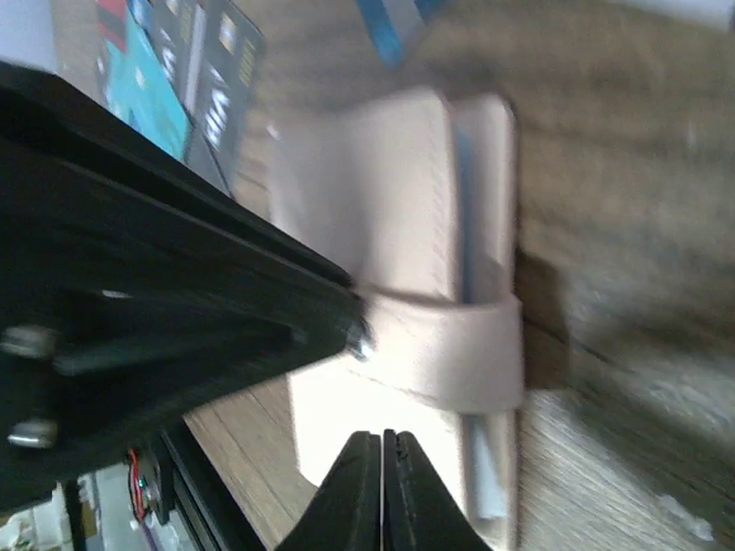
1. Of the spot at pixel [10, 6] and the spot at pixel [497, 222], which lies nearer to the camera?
spot at pixel [497, 222]
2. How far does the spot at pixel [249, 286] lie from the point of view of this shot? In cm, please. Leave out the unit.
9.2
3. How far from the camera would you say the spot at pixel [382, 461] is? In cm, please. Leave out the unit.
8.0
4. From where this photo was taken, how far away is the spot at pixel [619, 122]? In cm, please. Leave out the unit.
8.3
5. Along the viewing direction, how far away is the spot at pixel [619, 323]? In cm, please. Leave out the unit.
8.8
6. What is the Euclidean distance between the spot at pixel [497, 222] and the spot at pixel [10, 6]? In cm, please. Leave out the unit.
65.1
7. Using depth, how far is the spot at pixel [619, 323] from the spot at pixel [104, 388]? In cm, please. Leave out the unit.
10.0
